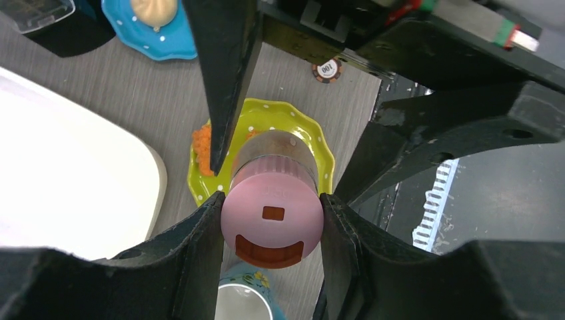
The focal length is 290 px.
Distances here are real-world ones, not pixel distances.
The distance from point [289, 177] to point [77, 166] is 17 in.
When point [77, 166] and point [425, 115] are compared by camera distance, the farther is point [77, 166].
The distance separating point [425, 115] and point [474, 185] is roughly 13 in.
Point [196, 47] appears at a camera distance of 4 in.
As far as I can tell, point [109, 221] is 16 in from the camera.
